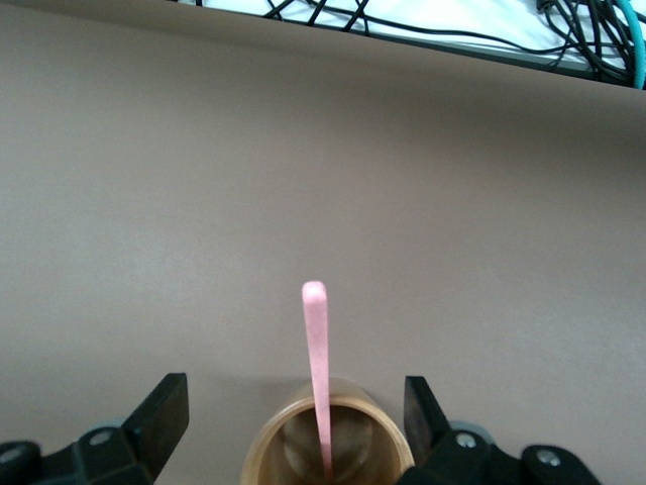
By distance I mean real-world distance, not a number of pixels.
Any idea how far the spot at pixel (x=264, y=151) is from the spot at pixel (x=369, y=68)?

About 13.4 cm.

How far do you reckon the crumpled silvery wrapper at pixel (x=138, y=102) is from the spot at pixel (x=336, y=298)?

I don't see any crumpled silvery wrapper in this image.

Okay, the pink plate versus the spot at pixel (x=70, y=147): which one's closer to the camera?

I'd need a view that shows the pink plate, and this one doesn't.

How far into the scene is the spot at pixel (x=411, y=35), counting from the camera?

About 39.6 cm.

Looking at this photo, what's the depth of the chopstick?

About 15.8 cm.

